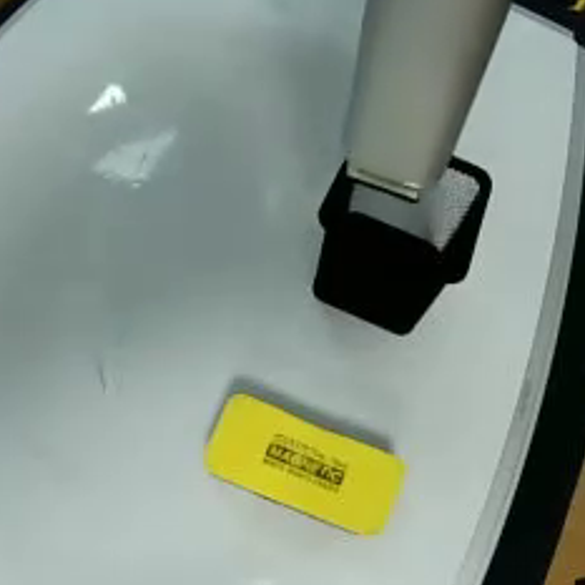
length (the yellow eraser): 11 cm.
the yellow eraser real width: 5 cm.
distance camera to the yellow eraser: 29 cm.
